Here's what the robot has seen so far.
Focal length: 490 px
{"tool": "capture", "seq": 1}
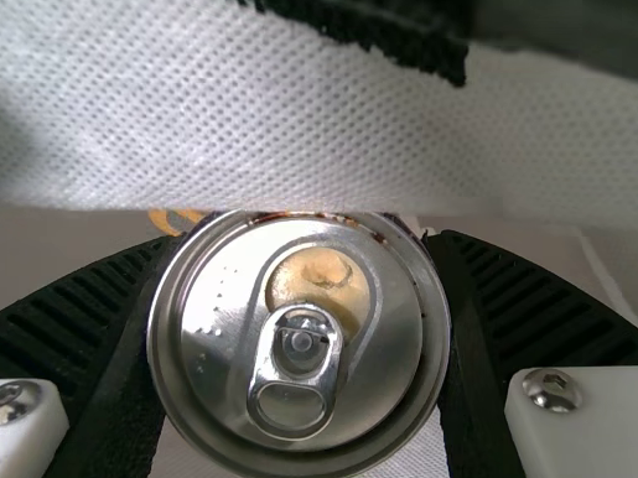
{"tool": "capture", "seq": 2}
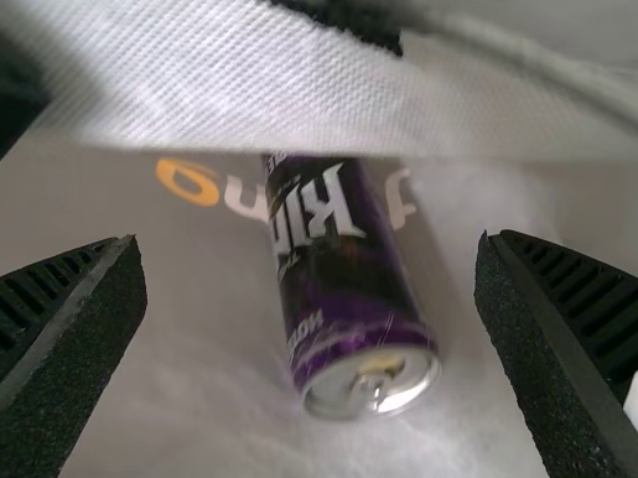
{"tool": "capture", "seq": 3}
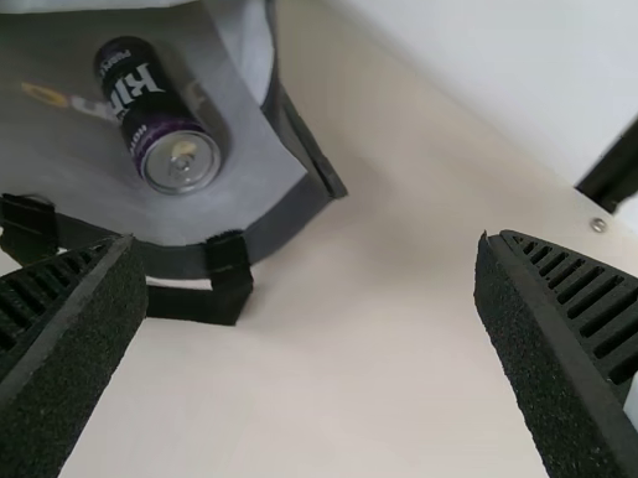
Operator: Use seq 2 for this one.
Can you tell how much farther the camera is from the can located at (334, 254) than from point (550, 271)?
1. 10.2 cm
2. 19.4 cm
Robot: 1
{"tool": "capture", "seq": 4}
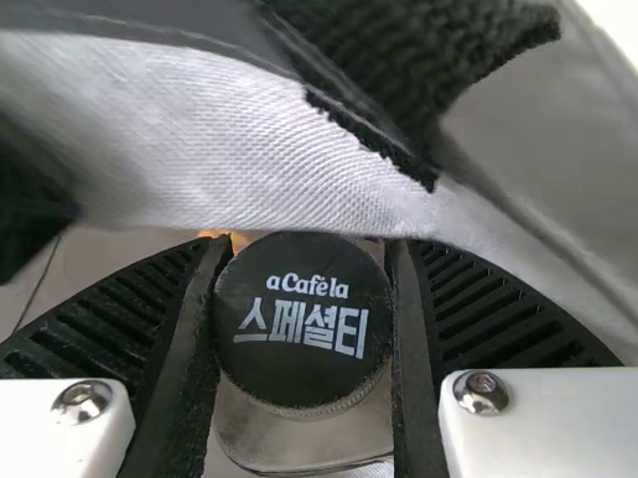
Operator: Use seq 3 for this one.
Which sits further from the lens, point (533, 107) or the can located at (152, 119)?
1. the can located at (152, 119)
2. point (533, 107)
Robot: 2
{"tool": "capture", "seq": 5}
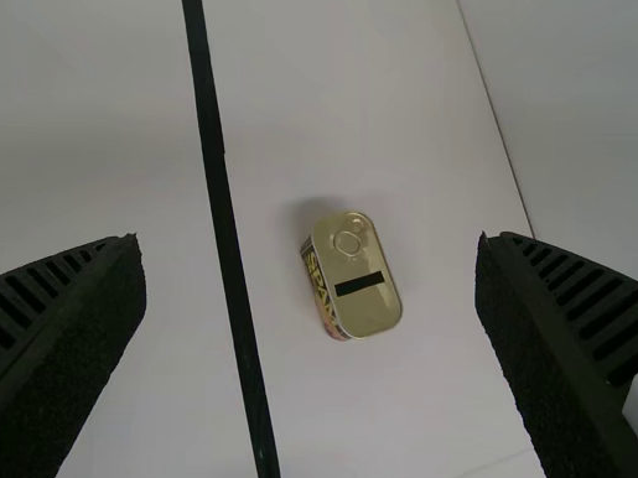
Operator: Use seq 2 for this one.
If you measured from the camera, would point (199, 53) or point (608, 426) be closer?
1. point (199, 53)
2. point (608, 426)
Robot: 2
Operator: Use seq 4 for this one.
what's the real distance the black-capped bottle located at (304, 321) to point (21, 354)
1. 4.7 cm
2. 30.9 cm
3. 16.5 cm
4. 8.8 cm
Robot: 1
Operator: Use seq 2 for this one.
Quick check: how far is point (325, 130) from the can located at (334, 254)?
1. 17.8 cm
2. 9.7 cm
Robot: 2
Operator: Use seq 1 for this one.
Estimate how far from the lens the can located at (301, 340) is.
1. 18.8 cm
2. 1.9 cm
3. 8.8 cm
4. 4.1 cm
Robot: 3
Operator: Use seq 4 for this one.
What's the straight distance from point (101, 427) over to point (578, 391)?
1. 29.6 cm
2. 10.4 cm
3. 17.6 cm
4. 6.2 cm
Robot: 4
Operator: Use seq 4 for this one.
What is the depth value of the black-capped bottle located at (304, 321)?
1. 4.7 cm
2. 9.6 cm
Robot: 2
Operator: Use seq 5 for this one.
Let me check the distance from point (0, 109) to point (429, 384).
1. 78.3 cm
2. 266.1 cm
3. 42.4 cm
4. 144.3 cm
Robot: 3
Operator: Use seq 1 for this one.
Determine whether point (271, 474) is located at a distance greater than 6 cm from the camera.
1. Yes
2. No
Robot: 1
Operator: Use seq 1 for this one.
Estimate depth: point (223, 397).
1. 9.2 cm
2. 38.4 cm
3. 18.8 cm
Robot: 1
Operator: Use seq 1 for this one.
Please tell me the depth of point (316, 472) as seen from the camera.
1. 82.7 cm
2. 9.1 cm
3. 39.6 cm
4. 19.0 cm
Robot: 2
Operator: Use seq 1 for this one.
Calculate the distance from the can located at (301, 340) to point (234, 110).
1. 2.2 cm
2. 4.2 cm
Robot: 2
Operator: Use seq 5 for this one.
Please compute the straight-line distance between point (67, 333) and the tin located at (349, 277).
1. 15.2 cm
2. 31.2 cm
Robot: 2
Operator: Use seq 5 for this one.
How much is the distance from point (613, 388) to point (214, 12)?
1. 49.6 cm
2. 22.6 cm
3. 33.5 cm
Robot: 1
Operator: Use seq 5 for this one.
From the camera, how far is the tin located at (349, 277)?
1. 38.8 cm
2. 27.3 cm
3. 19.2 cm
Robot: 1
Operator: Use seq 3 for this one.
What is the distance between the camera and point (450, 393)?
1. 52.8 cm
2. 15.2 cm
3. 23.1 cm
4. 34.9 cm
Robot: 4
